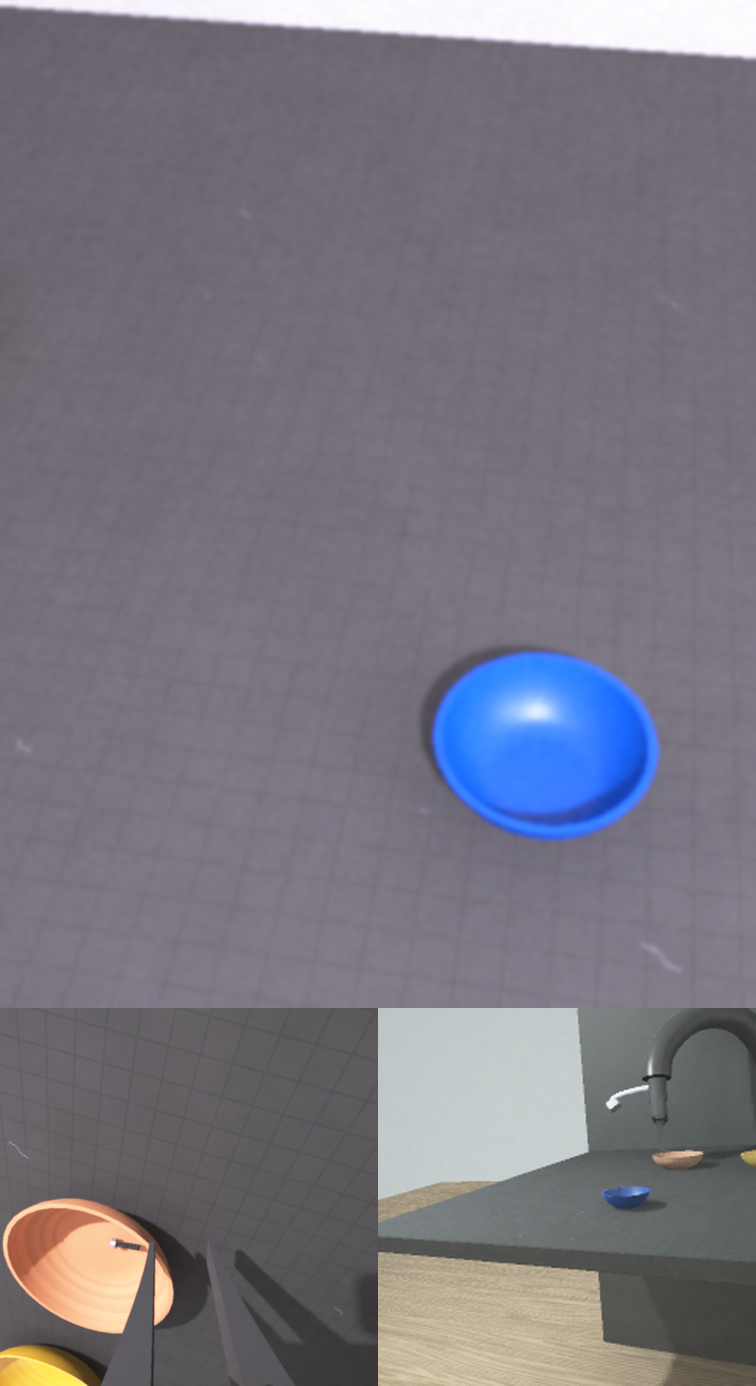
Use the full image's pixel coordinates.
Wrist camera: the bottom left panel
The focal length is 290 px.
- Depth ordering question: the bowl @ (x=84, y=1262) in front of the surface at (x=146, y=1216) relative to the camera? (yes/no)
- no
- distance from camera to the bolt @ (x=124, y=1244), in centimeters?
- The camera is 20.6 centimeters from the bolt @ (x=124, y=1244).
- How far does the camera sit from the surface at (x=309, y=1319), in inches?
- Looks like 9.2 inches.
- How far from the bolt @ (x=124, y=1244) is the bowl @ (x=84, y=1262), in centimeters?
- Around 5.5 centimeters.
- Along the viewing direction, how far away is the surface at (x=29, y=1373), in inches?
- Approximately 14.3 inches.
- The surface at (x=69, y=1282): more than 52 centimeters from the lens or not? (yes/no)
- no
